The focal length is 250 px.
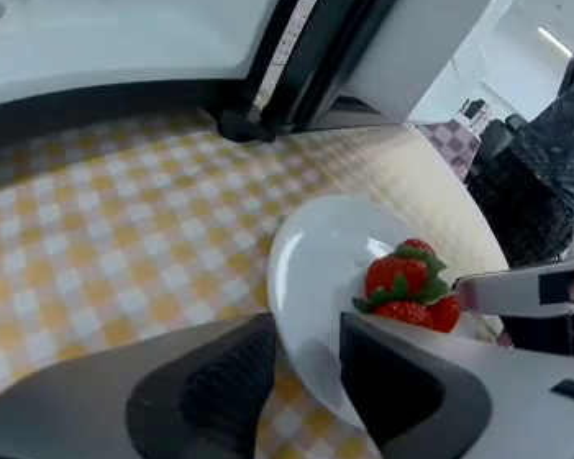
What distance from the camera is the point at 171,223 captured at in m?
0.127

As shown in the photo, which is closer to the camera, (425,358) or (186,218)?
(425,358)

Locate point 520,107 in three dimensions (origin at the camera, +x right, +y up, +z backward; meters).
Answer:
(4.464, 2.184, -3.194)

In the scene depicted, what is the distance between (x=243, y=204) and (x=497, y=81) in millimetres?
5813

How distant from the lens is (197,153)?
6.40 inches

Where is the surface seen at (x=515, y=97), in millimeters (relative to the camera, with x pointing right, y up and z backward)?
(4377, 2381, -3185)

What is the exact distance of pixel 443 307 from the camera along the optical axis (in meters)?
0.126

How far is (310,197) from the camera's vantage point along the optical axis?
0.601 ft

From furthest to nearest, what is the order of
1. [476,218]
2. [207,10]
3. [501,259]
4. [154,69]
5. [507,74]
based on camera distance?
1. [507,74]
2. [476,218]
3. [501,259]
4. [207,10]
5. [154,69]

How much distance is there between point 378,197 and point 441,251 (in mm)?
82

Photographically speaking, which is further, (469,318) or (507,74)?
(507,74)

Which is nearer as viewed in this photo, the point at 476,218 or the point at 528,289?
the point at 528,289

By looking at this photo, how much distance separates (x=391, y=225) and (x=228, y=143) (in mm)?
144

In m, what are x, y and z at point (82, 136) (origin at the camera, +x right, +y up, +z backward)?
(-0.133, 0.055, -0.129)

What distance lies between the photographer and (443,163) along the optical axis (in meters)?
0.385

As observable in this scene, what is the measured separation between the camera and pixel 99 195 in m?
0.117

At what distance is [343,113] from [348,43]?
2.70 inches

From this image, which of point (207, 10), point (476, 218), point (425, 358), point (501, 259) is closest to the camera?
point (425, 358)

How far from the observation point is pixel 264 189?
0.555ft

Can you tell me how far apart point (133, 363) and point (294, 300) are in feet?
0.246

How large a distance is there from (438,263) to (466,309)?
48mm

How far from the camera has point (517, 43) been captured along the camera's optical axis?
2676mm

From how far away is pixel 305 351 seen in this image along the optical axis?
0.366ft
